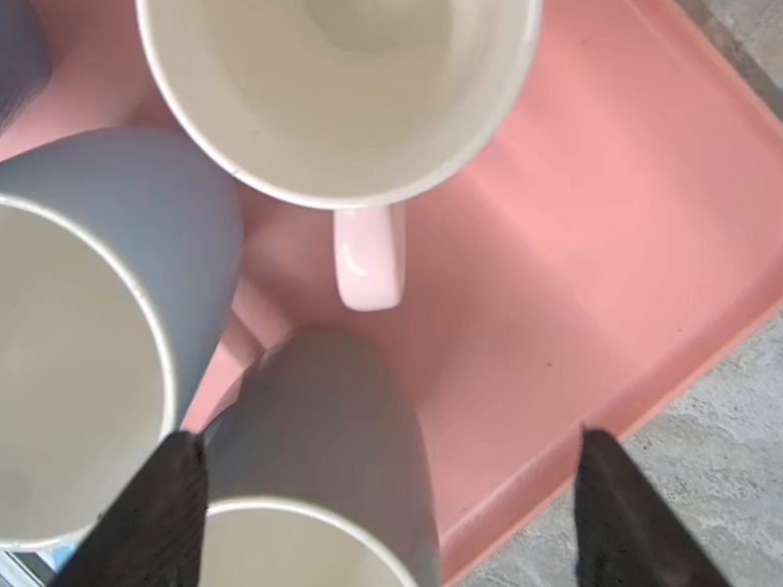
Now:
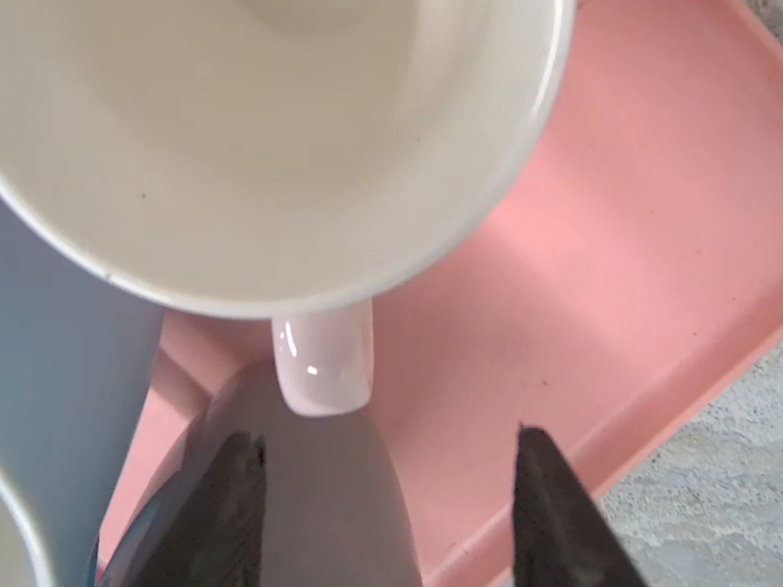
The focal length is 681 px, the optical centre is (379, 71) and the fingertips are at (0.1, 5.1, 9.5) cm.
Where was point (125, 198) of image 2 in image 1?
[240, 125]
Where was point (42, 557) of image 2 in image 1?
[170, 369]
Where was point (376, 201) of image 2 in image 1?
[406, 147]
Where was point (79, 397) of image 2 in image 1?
[194, 278]
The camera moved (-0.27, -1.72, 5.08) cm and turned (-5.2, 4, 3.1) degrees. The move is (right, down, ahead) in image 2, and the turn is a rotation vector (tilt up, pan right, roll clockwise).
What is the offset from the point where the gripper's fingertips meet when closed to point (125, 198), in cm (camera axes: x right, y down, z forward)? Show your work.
Same point in image 1: (240, 125)
Lens distortion: small
With the camera's turn undone = (240, 125) rotated by (5.2, -4, -3.1) degrees = (192, 72)
Parallax in y = 72 - 198 = -126 px
Pixels from centre = 72 - 71 = 1 px
Depth = (focal length * move down - pixels from centre * move ahead) / parallax = (681 * (-1.72) - 1 * 5.08) / (-126) = (-1171.32 - 5.08) / (-126) = -1176.4 / (-126) = 9.3 cm
Right of the camera = (x - centre x) * depth / focal length = (125 - 379) * 9.3 / 681 = -3.5 cm
Down from the camera = (y - centre y) * depth / focal length = (198 - 71) * 9.3 / 681 = 1.7 cm
From the fingertips = (right, down, depth) - fingertips = (-3.5, 1.7, 9.3) - (0.1, 5.1, 9.5) = (-3.6, -3.4, -0.2) cm
If I closed now, would that point be between the fingertips? no
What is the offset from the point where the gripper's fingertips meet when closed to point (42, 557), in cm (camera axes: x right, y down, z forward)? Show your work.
Same point in image 1: (170, 369)
Lens distortion: small
With the camera's turn undone = (170, 369) rotated by (5.2, -4, -3.1) degrees = (140, 316)
Parallax in y = 316 - 557 = -241 px
Pixels from centre = 316 - 71 = 245 px
Depth = (focal length * move down - pixels from centre * move ahead) / parallax = (681 * (-1.72) - 245 * 5.08) / (-241) = (-1171.32 - 1244.6) / (-241) = -2415.92 / (-241) = 10.0 cm
Right of the camera: about -4.9 cm
Down from the camera: about 6.6 cm
From the fingertips = (right, down, depth) - fingertips = (-4.9, 6.6, 10.0) - (0.1, 5.1, 9.5) = (-5.0, 1.5, 0.5) cm
If I closed now, would that point be between the fingertips? maybe
